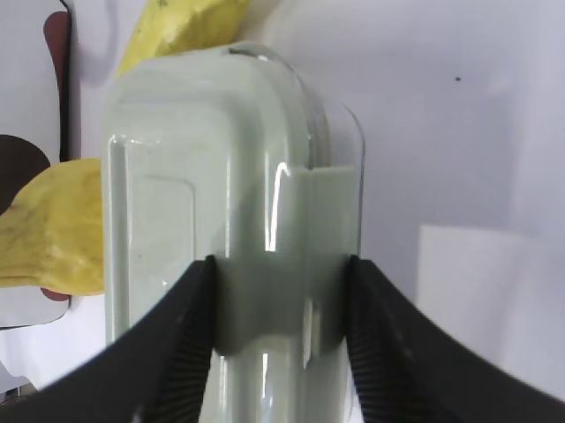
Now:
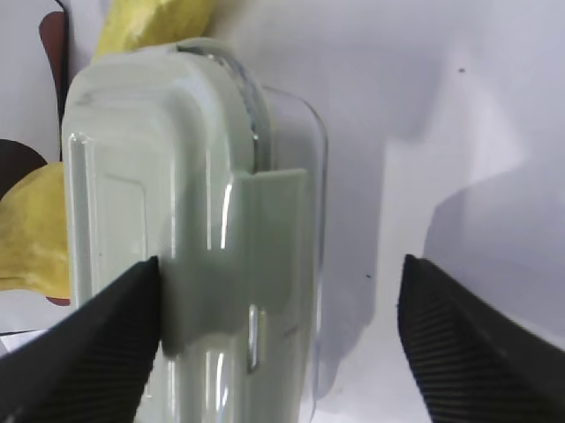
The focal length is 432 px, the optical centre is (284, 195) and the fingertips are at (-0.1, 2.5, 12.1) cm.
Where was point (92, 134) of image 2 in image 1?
[135, 136]
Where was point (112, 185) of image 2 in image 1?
[155, 185]
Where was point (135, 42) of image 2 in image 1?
[166, 48]
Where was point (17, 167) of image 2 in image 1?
[23, 165]
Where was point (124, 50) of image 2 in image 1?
[156, 55]
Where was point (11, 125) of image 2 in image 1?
[12, 121]
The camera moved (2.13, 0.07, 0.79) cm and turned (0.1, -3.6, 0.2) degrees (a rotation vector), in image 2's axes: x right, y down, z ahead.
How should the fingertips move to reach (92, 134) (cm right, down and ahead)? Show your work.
Same point in image 1: (135, 136)
Lens distortion: small
With the camera's turn undone = (135, 136) rotated by (-0.1, 3.6, -0.2) degrees = (165, 138)
Disparity in x = 165 − 92 = 73 px
Pixels from centre = 165 − 284 = -119 px
Depth = (focal length × move right − pixels from centre × move ahead) / disparity = (432 × 2.13 − (-119) × 0.79) / 73 = (920.16 − (-94.01)) / 73 = 1014.17 / 73 = 13.9 cm
Right of the camera = (x − centre x) × depth / focal length = (92 − 284) × 13.9 / 432 = -6.2 cm
Down from the camera = (y − centre y) × depth / focal length = (134 − 195) × 13.9 / 432 = -2.0 cm
From the fingertips = (right, down, depth) − fingertips = (-6.2, -2.0, 13.9) − (-0.1, 2.5, 12.1) = (-6.1, -4.5, 1.8) cm
Between the fingers? no
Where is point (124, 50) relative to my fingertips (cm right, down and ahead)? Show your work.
Same point in image 1: (156, 55)
Lens distortion: small
With the camera's turn undone = (156, 55) rotated by (-0.1, 3.6, -0.2) degrees = (185, 59)
Disparity in x = 185 − 124 = 61 px
Pixels from centre = 185 − 284 = -99 px
Depth = (focal length × move right − pixels from centre × move ahead) / disparity = (432 × 2.13 − (-99) × 0.79) / 61 = (920.16 − (-78.21)) / 61 = 998.37 / 61 = 16.4 cm
Right of the camera = (x − centre x) × depth / focal length = (124 − 284) × 16.4 / 432 = -6.1 cm
Down from the camera = (y − centre y) × depth / focal length = (50 − 195) × 16.4 / 432 = -5.5 cm
From the fingertips = (right, down, depth) − fingertips = (-6.1, -5.5, 16.4) − (-0.1, 2.5, 12.1) = (-6.0, -8.0, 4.3) cm
Between the fingers? no
